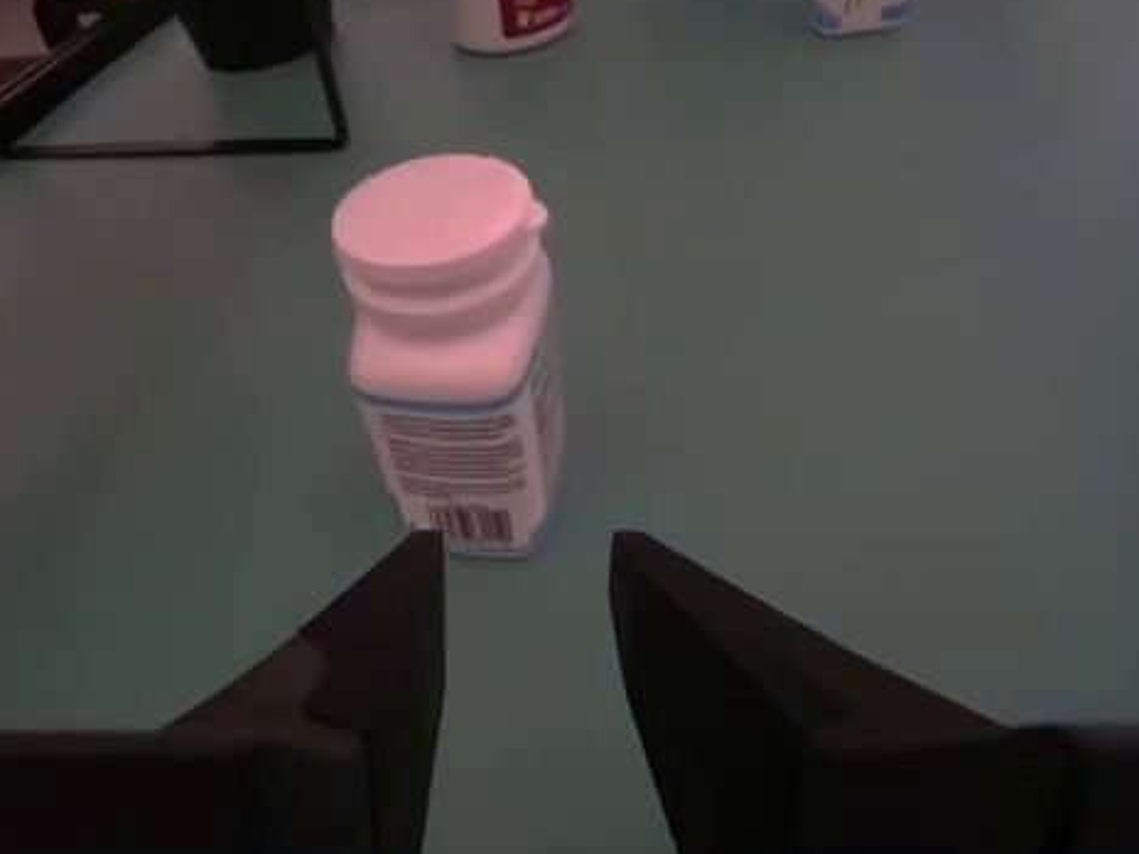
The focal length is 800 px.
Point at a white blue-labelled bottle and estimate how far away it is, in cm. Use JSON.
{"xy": [445, 352], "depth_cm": 15.0}
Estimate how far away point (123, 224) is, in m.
0.343
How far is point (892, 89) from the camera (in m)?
0.315
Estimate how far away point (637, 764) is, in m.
0.154
